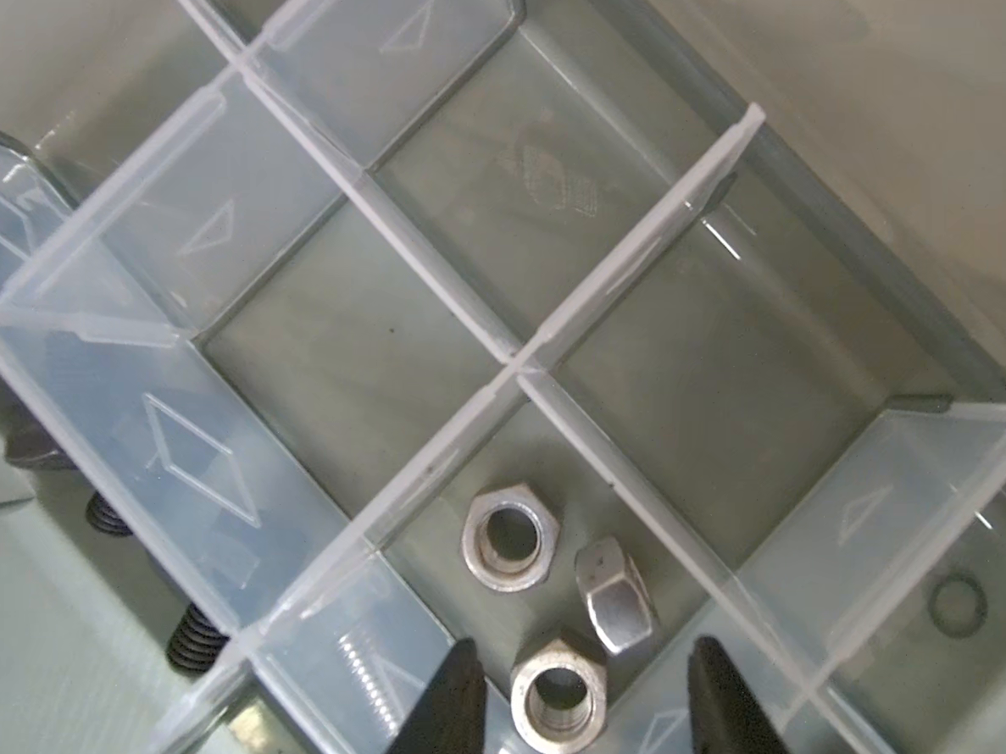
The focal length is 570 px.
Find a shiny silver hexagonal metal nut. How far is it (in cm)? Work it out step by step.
Location: (559, 679)
Edge pixels: (510, 695), (606, 691)
Apparent span = sqrt((606 - 510)^2 + (695 - 691)^2) = 96 px
Real span: about 2.3 cm
Distance = focal length * real span / apparent span = 570 * 2.3 / 96 = 13.7 cm
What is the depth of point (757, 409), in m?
0.155
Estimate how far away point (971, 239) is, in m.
0.155
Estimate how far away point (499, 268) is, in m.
0.158
